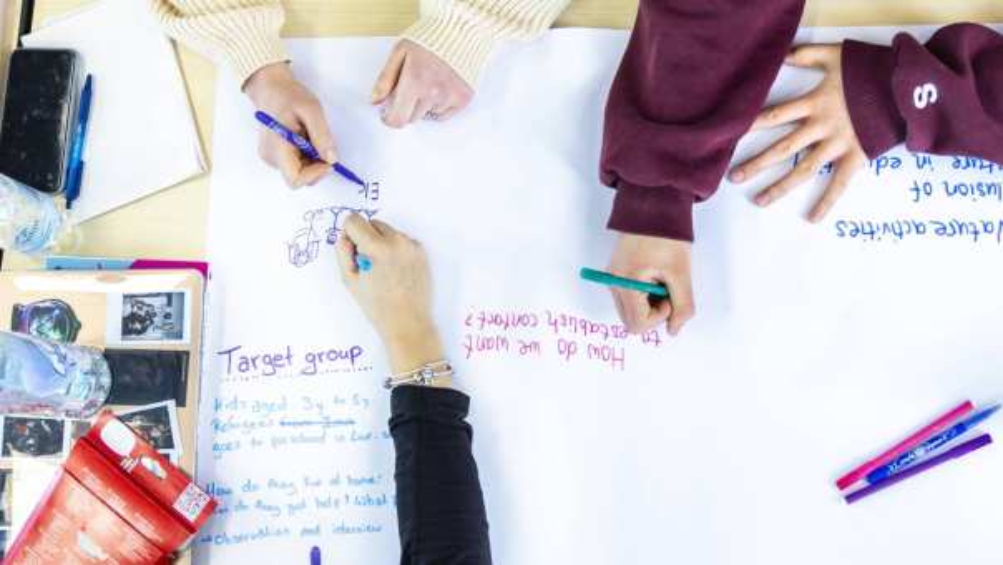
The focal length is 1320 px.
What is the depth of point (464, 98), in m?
1.303
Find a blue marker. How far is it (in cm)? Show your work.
Location: (78, 143)
Edges: (70, 206), (88, 75)
Apparent span = sqrt((88 - 70)^2 + (206 - 75)^2) = 132 px
Real span: about 13.3 cm
Depth = focal length * real span / apparent span = 1320 * 13.3 / 132 = 133.0 cm
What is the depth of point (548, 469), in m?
1.252
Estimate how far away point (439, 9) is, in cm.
129.0
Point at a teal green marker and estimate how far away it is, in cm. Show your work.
Location: (623, 283)
Edges: (578, 273), (668, 293)
Apparent span = sqrt((668 - 578)^2 + (293 - 273)^2) = 92 px
Real span: about 8.6 cm
Depth = focal length * real span / apparent span = 1320 * 8.6 / 92 = 123.4 cm
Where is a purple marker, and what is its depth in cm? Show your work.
Location: (922, 467)
Edges: (847, 499), (992, 437)
Apparent span = sqrt((992 - 847)^2 + (499 - 437)^2) = 158 px
Real span: about 14.7 cm
Depth = focal length * real span / apparent span = 1320 * 14.7 / 158 = 122.8 cm
